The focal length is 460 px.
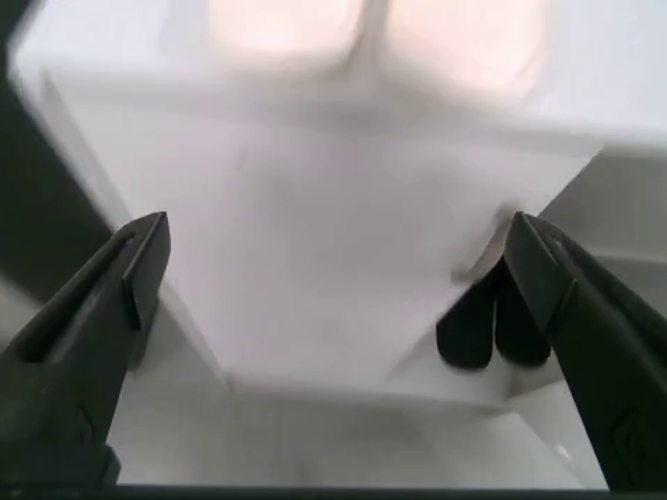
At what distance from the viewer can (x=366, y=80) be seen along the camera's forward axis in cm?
25.5

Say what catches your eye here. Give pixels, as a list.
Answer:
- cream slippers (285, 20)

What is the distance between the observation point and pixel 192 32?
0.29 m

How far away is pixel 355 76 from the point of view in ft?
0.86

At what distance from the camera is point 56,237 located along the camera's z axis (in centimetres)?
61.3

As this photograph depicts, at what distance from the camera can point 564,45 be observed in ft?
1.02

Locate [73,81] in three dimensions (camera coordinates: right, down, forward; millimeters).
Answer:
(-154, -100, 262)

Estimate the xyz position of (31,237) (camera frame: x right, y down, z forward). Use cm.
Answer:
(-39.0, -1.6, 57.0)

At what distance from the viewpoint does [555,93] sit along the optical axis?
11.19 inches

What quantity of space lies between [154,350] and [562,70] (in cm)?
90.1

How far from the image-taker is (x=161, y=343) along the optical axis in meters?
0.96

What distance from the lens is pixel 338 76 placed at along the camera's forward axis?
0.26 meters
